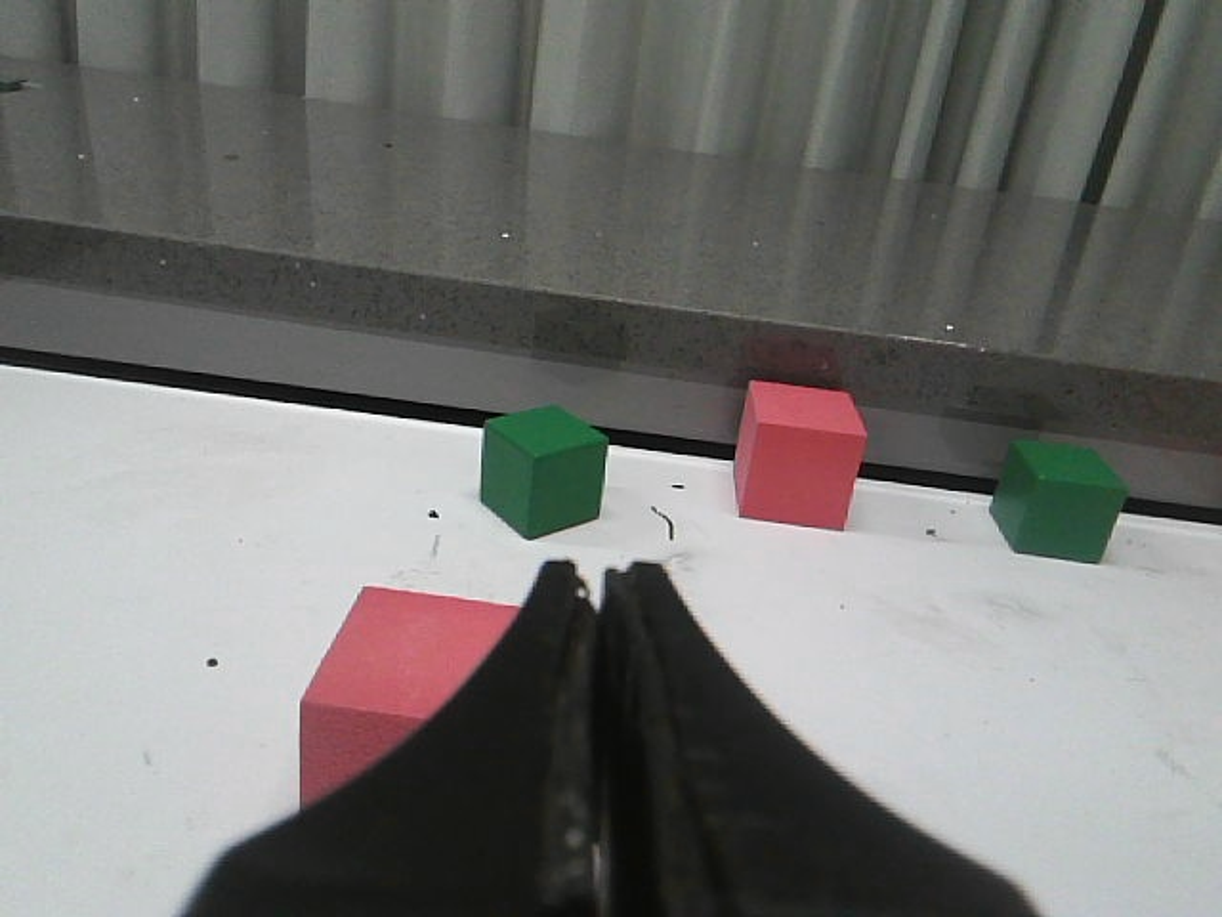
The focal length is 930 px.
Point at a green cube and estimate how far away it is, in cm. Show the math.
Position in the image: (545, 472)
Edges: (541, 536), (546, 408)
Size in pixels = √((546 − 541)² + (536 − 408)²) = 128 px
Real size ≈ 6.8 cm
Distance from the camera = focal length × real size / size in pixels = 930 × 6.8 / 128 = 49.4 cm
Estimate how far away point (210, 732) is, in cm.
34.1
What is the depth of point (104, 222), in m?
0.568
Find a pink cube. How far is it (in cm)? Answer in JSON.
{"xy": [392, 677], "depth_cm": 28.9}
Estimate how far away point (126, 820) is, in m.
0.303
